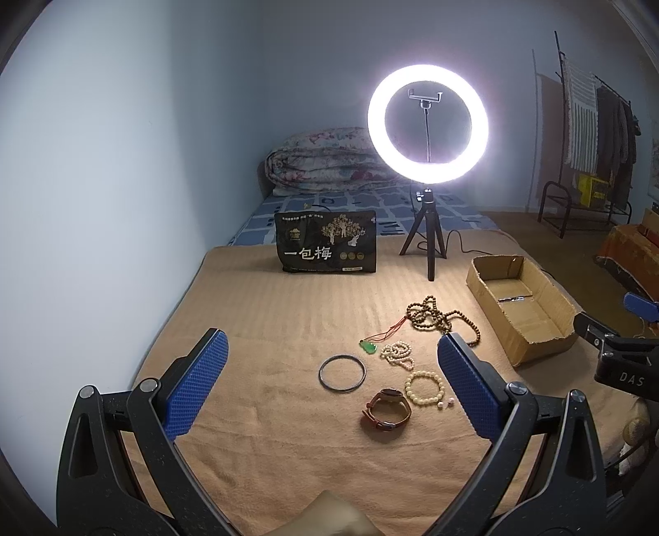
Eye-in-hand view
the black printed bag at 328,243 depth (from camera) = 0.585m
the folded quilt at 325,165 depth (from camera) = 1.222m
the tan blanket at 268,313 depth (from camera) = 0.489m
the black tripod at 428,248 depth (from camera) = 0.554m
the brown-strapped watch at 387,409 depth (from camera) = 0.297m
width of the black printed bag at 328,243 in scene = 0.145m
